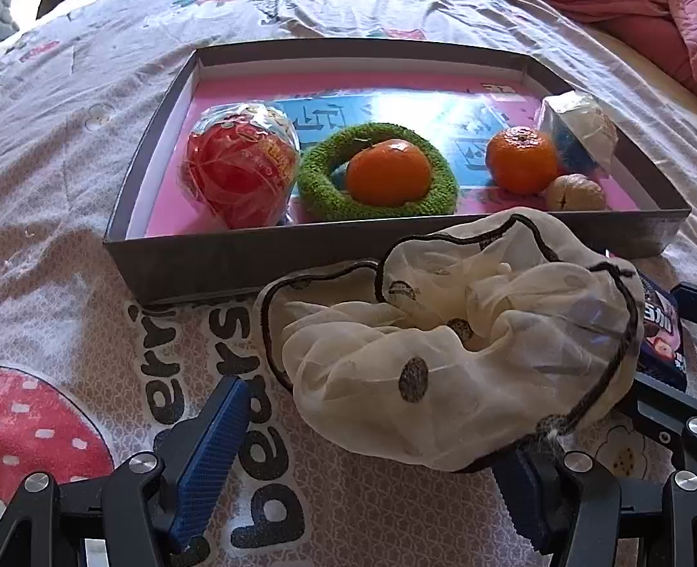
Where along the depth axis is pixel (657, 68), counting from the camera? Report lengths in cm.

about 52.4 centimeters

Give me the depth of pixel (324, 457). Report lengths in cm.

about 12.0 centimeters

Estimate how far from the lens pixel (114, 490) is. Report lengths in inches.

about 2.5 inches

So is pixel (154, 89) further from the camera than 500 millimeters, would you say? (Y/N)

N

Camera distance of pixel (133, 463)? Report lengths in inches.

about 2.9 inches

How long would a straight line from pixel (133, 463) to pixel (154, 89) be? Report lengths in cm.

about 30.3 centimeters

